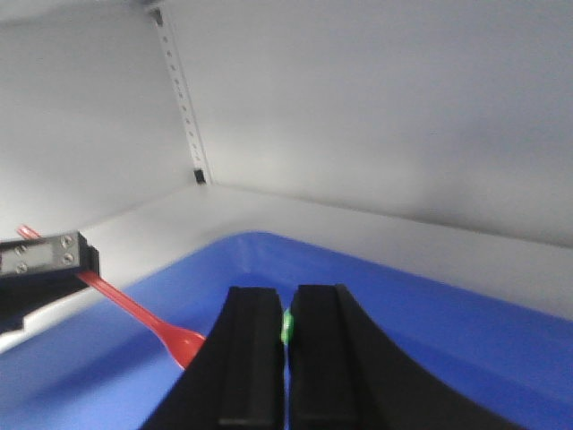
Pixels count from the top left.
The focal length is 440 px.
In camera coordinates, the surface at 5,86 has a depth of 509mm.
Measured from the camera, the red spoon seen at 148,319 is 232mm away.
Between the surface at 82,82 and the surface at 385,133, the one that comes first in depth is the surface at 385,133.
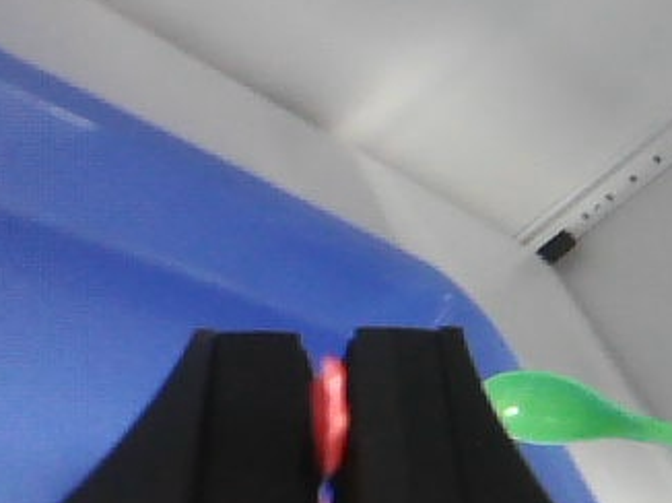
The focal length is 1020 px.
In camera coordinates, the green spoon seen at 600,417 has a depth of 227mm.
Measured from the camera, the surface at 640,365 is 663mm away.
Between the surface at 188,376 and the surface at 650,258, the one that comes first in depth is the surface at 188,376.
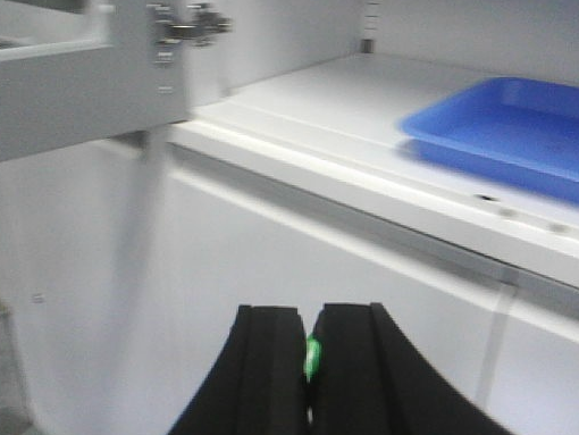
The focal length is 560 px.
In camera coordinates, the blue tray seen at 548,130 has a depth of 594mm.
Measured from the camera, the surface at 2,256 is 1163mm away.
Between the surface at 17,283 and the surface at 162,122, the one that comes first in depth is the surface at 162,122.
